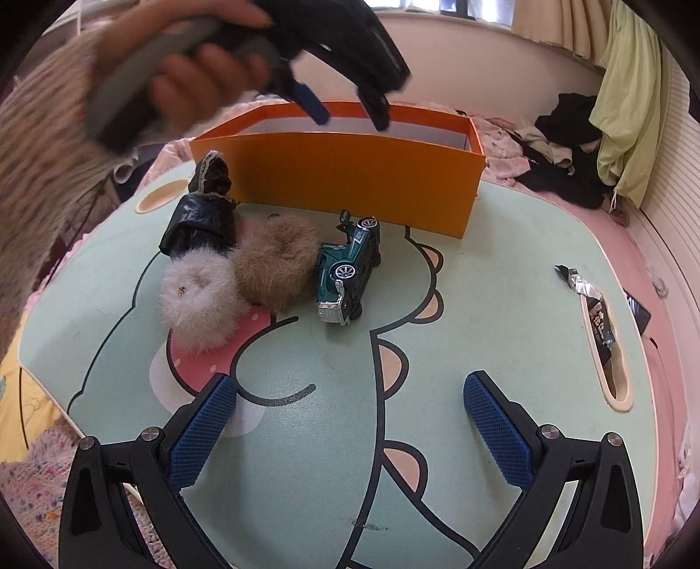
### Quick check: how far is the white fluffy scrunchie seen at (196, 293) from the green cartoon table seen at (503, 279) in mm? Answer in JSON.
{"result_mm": 178}

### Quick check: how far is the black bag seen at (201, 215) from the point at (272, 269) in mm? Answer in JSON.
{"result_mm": 74}

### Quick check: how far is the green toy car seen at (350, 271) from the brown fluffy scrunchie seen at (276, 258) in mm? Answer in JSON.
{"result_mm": 38}

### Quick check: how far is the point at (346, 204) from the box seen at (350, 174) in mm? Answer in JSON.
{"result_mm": 24}

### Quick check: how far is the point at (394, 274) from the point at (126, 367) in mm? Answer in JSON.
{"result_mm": 174}

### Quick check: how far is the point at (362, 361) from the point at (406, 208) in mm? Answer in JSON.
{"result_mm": 112}

